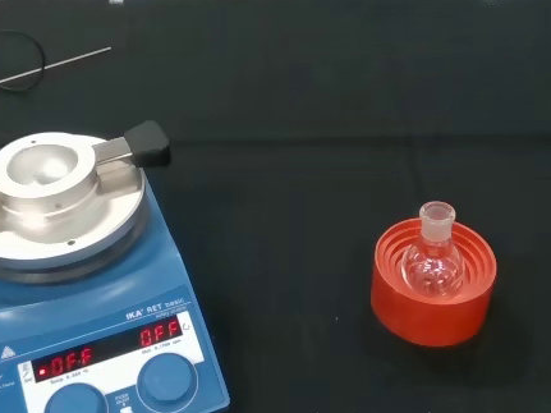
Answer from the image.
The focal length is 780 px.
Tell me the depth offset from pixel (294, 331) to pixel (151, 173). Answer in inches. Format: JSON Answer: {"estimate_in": 5.6}
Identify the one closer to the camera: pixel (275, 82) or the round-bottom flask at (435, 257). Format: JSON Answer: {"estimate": "round-bottom flask at (435, 257)"}
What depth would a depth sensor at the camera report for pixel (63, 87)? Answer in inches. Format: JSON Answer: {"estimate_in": 34.6}
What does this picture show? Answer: It shows a laboratory hotplate stirrer with a metal block on top and a small glass flask in a red holder, all against a black background.
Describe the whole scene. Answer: A blue and white IKA RET basic hotplate stirrer with a silver metal heating block on top stands at the left on a black surface. To the right, a small clear round-bottom flask rests in a red ribbed holder. A thin metal rod and a dark cable are visible in the upper left corner.
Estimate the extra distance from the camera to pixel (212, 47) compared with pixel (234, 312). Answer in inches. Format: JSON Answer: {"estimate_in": 11.6}
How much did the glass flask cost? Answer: The photo can't tell us that.
